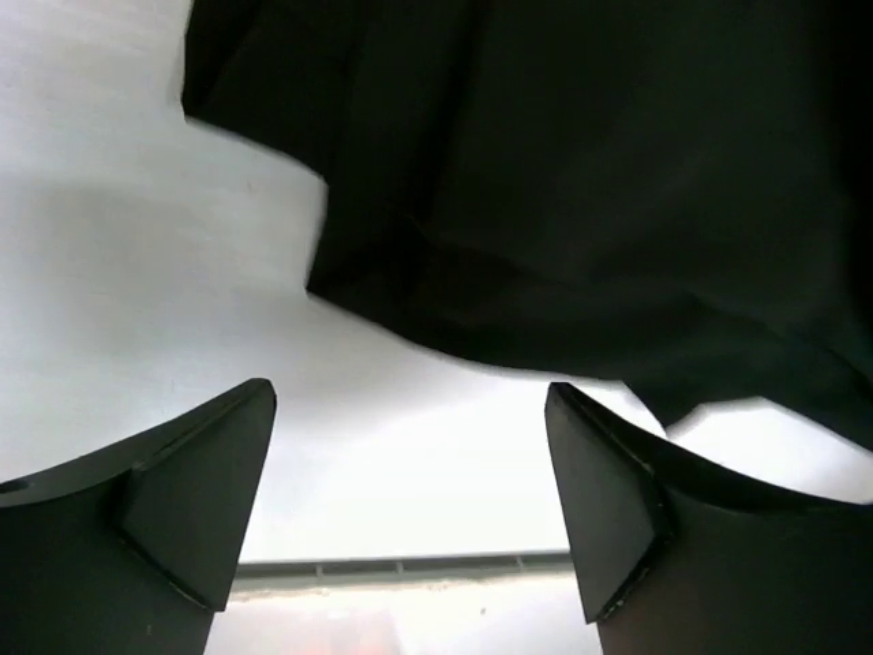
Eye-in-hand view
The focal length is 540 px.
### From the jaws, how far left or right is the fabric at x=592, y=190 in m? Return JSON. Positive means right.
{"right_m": 0.049}

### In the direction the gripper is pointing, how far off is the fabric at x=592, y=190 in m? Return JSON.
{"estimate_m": 0.038}

